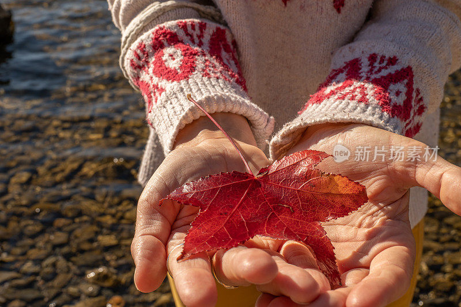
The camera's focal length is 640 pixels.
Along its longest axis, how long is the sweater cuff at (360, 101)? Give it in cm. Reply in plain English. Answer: From one end to the other, the sweater cuff at (360, 101) is roughly 12.3 centimeters.
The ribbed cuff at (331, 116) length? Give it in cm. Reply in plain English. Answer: The longest measurement of the ribbed cuff at (331, 116) is around 9.9 centimeters.
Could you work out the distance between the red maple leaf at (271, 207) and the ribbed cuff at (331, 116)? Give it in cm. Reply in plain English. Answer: The 3D distance between the red maple leaf at (271, 207) and the ribbed cuff at (331, 116) comes to 9.1 centimeters.
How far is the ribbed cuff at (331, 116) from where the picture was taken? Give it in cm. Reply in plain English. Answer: The camera is separated from the ribbed cuff at (331, 116) by 48.9 centimeters.
